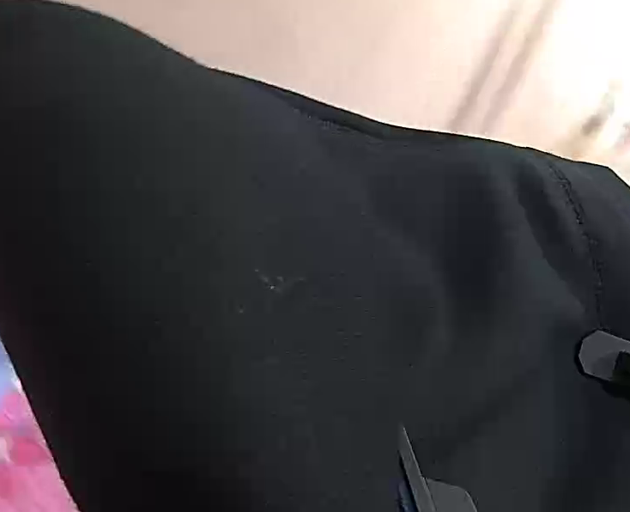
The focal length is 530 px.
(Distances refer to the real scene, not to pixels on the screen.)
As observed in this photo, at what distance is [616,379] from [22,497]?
42.6 centimetres

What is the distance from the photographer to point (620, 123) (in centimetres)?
63.8

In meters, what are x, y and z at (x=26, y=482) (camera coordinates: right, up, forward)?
(-0.243, -0.183, 0.366)

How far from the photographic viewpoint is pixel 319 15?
15.54 inches

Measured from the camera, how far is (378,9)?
1.384 ft

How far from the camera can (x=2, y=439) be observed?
390mm

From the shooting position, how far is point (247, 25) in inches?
14.34

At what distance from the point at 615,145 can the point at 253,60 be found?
0.531 metres

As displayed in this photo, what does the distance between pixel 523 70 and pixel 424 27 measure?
0.183m

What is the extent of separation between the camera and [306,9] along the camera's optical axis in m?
0.384

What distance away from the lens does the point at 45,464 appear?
0.389 meters

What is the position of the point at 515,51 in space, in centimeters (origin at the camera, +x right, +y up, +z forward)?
(22.8, 23.9, 55.0)

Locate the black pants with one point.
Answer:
[273, 286]

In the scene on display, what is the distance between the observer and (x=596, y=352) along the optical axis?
203 millimetres
